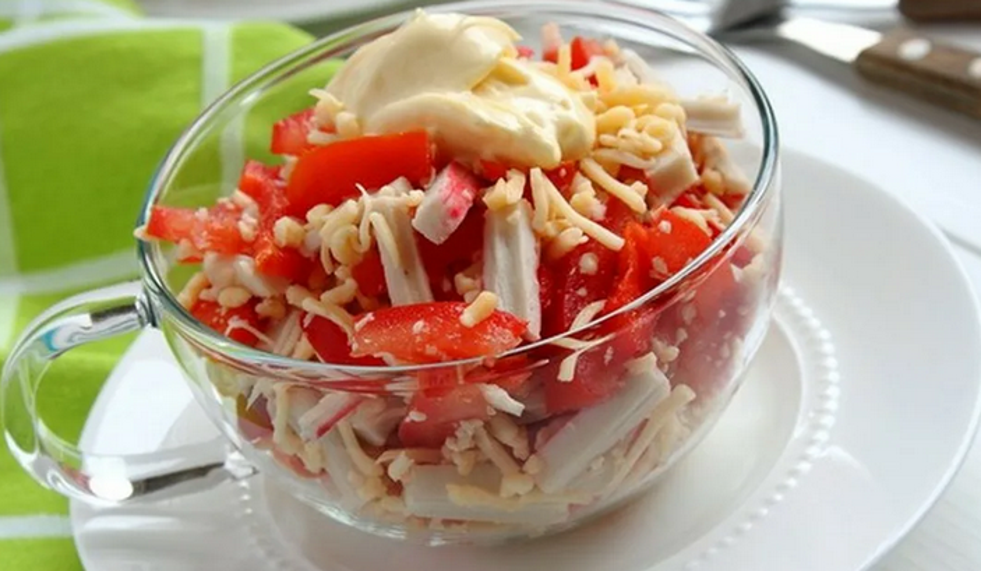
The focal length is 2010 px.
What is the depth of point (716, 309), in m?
0.317
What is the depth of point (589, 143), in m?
0.328
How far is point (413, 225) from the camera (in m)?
0.313
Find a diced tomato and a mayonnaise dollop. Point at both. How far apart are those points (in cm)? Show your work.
Diced tomato: at (434, 332), depth ~ 30.2 cm
Mayonnaise dollop: at (466, 94), depth ~ 32.7 cm
Gap across the image ~ 3.8 cm
Depth gap = 32.7 - 30.2 = 2.5 cm
Distance = sqrt(gap across the image**2 + depth gap**2) = sqrt(3.8**2 + 2.5**2) = 4.5 cm
